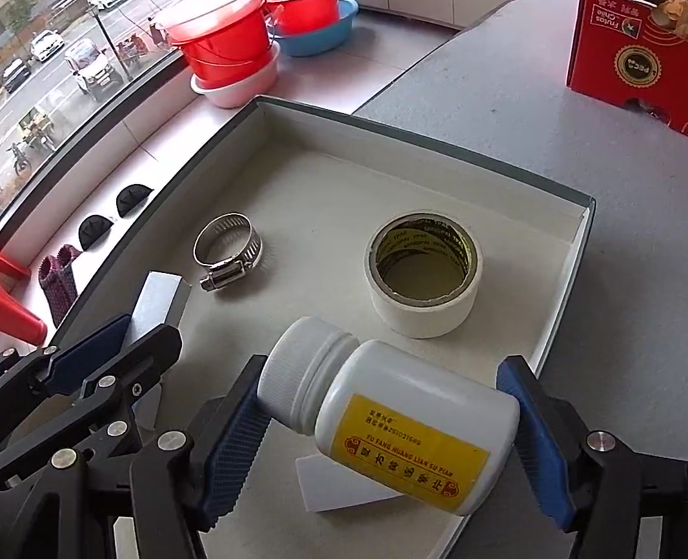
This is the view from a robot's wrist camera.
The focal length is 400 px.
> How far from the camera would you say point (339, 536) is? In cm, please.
13.6
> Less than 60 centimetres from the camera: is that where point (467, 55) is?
Yep
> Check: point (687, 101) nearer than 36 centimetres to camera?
Yep
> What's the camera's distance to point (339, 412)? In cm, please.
8.6
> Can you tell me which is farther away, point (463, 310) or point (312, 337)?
point (463, 310)
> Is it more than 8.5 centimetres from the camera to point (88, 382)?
Yep
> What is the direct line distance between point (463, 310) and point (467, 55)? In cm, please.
22.9
